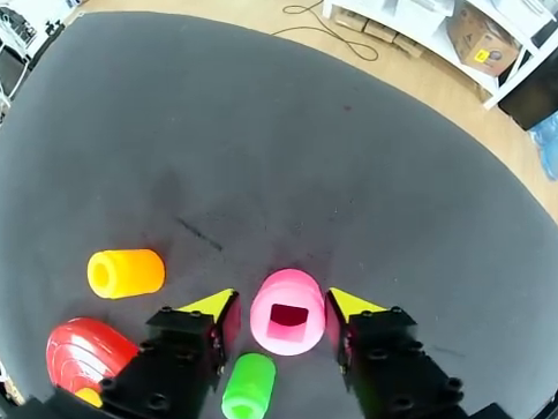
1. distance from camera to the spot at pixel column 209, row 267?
15.5 centimetres
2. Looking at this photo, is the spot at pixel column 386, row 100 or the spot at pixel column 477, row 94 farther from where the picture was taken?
the spot at pixel column 477, row 94
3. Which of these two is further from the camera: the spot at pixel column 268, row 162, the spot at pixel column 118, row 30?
the spot at pixel column 118, row 30
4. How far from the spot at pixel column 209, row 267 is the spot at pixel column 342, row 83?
17.2 centimetres
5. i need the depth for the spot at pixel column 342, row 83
17.3 centimetres
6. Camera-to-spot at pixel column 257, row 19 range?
109.0 centimetres
